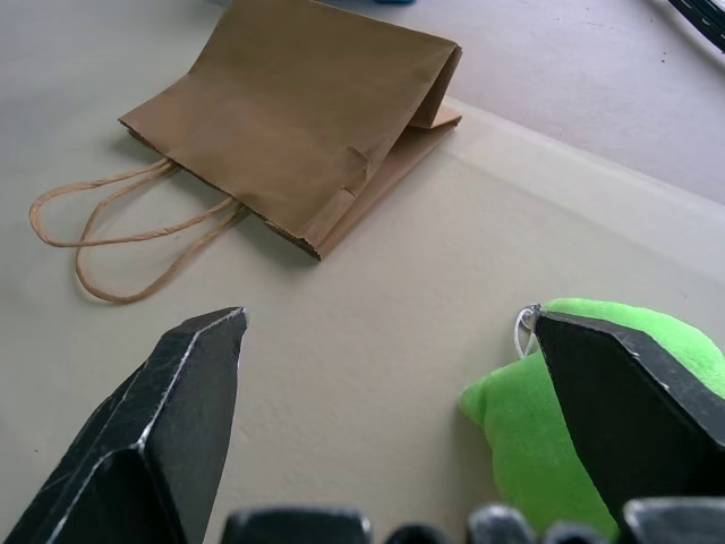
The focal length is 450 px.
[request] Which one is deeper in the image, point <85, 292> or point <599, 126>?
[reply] point <599, 126>
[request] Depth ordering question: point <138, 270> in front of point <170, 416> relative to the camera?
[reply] no
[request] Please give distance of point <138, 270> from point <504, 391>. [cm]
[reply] 18.6 centimetres
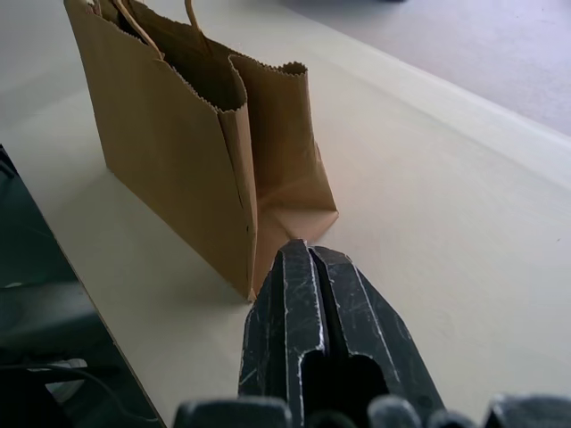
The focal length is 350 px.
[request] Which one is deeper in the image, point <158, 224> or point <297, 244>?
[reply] point <158, 224>
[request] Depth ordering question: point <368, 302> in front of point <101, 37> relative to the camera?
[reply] yes
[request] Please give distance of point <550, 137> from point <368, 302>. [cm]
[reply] 30.3 centimetres
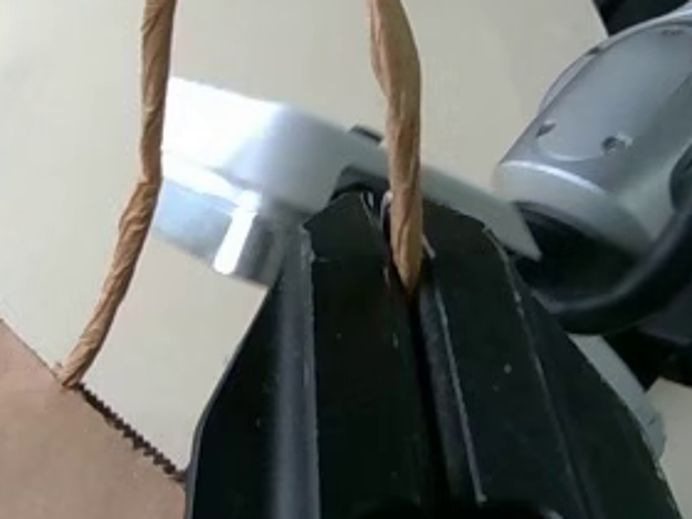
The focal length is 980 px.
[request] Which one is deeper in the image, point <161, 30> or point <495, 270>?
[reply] point <161, 30>
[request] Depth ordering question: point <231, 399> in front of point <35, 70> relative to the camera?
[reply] yes
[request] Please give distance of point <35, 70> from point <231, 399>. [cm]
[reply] 44.6 centimetres
